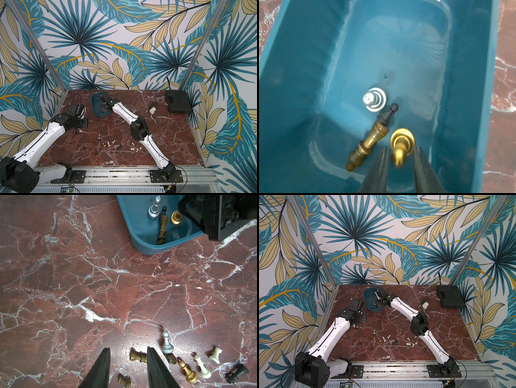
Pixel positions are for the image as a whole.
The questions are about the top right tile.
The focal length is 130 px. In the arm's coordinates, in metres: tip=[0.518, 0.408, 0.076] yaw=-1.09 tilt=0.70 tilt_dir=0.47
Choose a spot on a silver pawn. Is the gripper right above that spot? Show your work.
Silver pawn: pixel (374, 99)
Where the gripper would land: (400, 149)
Offset right in the picture ≈ -0.027 m
Offset up in the picture ≈ 0.040 m
Picture right, in the arm's axes = (cos(yaw), sin(yaw)) = (cos(-1.09), sin(-1.09)) = (0.462, -0.887)
Picture up, in the arm's axes = (-sin(yaw), cos(yaw)) = (0.887, 0.462)
Move = offset right · picture right + offset up · picture up = -0.027 · (0.462, -0.887) + 0.040 · (0.887, 0.462) = (0.023, 0.042) m
Target = tip + move = (0.518, 0.408) + (0.023, 0.042) = (0.541, 0.450) m
Length of the move = √(0.023² + 0.042²) = 0.048 m
Lined up (within 0.02 m)? 0.048 ≥ 0.02, so no
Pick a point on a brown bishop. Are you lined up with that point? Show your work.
Brown bishop: pixel (369, 141)
Where the gripper would land: (400, 149)
Offset right in the picture ≈ -0.031 m
Offset up in the picture ≈ 0.001 m
Picture right, in the arm's axes = (cos(yaw), sin(yaw)) = (cos(-1.09), sin(-1.09)) = (0.462, -0.887)
Picture up, in the arm's axes = (-sin(yaw), cos(yaw)) = (0.887, 0.462)
Move = offset right · picture right + offset up · picture up = -0.031 · (0.462, -0.887) + 0.001 · (0.887, 0.462) = (-0.013, 0.028) m
Target = tip + move = (0.518, 0.408) + (-0.013, 0.028) = (0.505, 0.436) m
Length of the move = √((-0.013)² + 0.028²) = 0.031 m
Lined up (within 0.02 m)? 0.031 ≥ 0.02, so no
